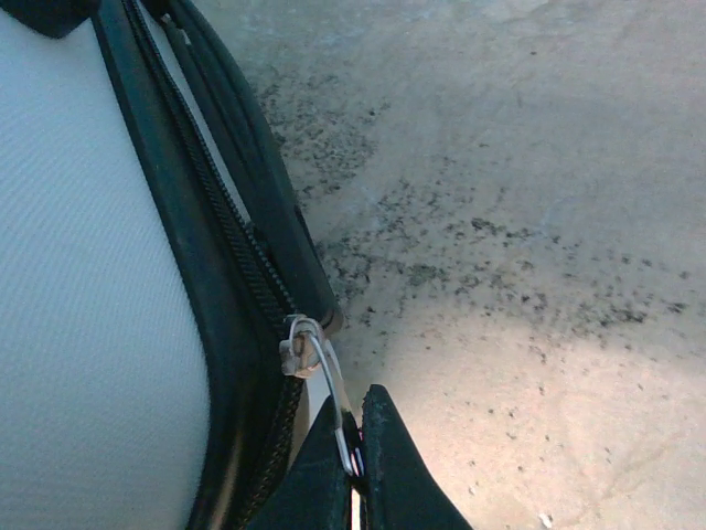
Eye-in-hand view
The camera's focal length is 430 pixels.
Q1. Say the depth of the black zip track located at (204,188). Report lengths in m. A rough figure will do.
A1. about 0.15m

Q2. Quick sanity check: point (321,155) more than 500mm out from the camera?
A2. nope

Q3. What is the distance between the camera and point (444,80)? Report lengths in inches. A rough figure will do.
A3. about 8in

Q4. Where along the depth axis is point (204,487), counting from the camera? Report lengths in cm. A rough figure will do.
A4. about 11cm

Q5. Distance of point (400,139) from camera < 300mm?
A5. yep

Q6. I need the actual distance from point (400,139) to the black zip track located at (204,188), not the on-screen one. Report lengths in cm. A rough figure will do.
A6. about 11cm

